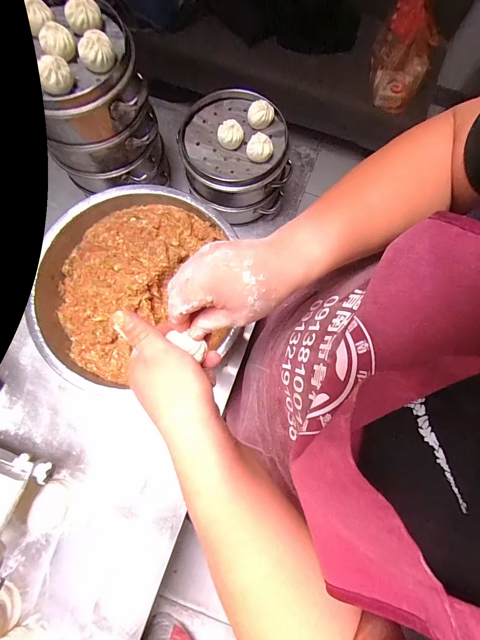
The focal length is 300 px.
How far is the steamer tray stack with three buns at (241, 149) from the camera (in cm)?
57.3
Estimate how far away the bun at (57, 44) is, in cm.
40.1
